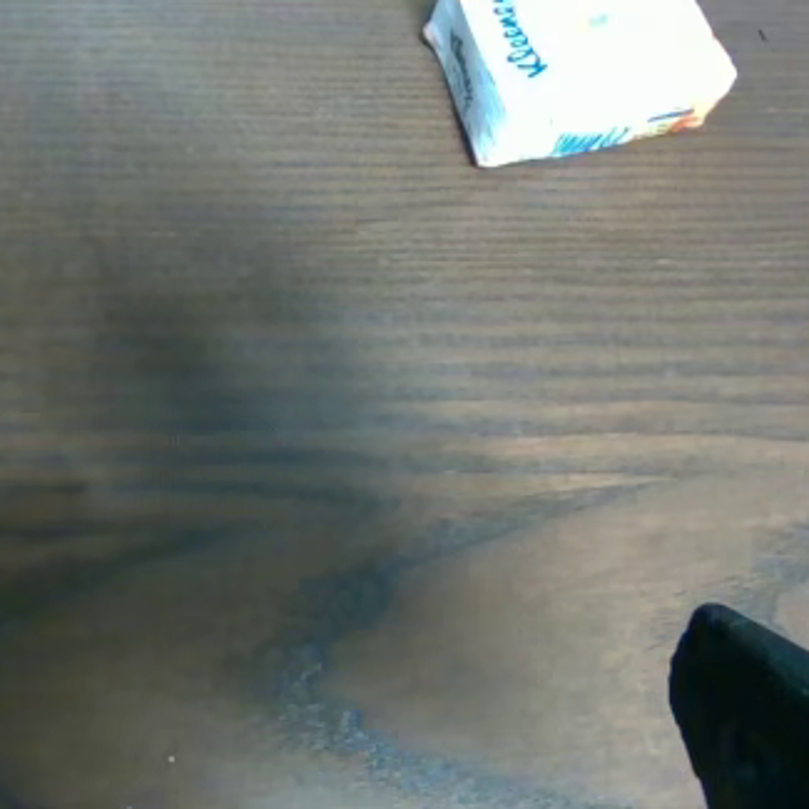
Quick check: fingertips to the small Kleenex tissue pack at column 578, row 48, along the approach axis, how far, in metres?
I'd say 0.157 metres.

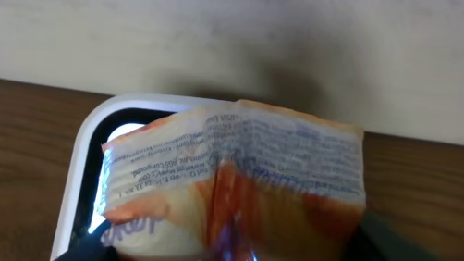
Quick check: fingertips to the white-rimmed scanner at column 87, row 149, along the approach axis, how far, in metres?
I'd say 0.018 metres.

